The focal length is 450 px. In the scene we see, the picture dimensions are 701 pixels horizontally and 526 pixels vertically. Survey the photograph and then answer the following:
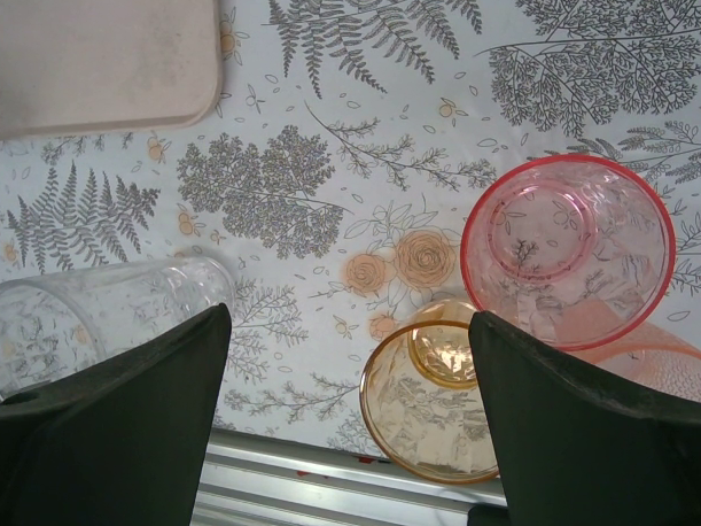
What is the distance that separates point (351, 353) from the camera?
32.1 cm

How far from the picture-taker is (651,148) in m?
0.248

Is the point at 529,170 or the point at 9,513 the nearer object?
the point at 9,513

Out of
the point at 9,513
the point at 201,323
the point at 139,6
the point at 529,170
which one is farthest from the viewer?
the point at 139,6

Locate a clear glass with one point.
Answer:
(87, 326)

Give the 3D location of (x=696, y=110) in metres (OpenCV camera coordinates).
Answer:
(0.187, -0.082, 0.239)

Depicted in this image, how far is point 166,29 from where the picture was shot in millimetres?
311

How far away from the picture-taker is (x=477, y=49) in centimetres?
26.2

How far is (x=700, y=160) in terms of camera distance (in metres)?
0.242

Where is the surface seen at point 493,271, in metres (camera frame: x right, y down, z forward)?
(0.086, 0.005, 0.269)

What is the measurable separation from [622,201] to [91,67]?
36.1cm

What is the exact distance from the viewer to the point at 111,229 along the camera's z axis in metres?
0.359

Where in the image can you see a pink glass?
(568, 249)

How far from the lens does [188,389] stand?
0.114 meters

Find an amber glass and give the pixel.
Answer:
(427, 401)

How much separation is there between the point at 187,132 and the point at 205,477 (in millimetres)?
281

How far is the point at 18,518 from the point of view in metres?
0.062

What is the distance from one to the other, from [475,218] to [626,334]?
0.080m

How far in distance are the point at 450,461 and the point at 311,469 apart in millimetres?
147

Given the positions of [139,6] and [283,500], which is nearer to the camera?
[139,6]
